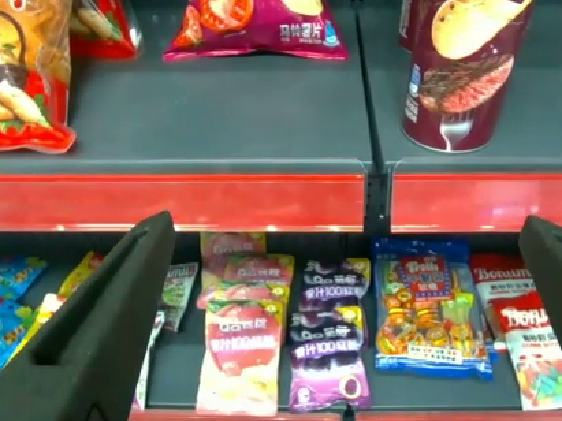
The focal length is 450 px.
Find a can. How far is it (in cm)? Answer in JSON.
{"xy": [471, 28], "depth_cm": 24.8}
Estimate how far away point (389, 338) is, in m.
0.640
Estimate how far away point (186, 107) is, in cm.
35.0
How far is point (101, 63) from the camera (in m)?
0.410
